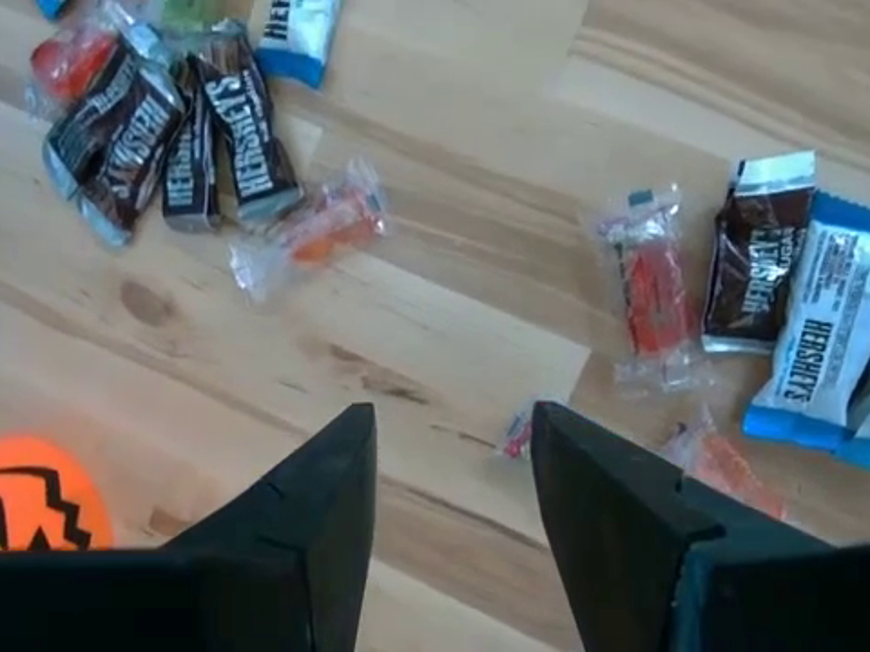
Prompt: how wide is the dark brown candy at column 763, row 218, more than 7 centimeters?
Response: No.

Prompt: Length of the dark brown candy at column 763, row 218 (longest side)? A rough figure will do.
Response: 0.07 meters.

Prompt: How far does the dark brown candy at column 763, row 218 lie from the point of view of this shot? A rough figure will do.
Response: 0.21 meters.

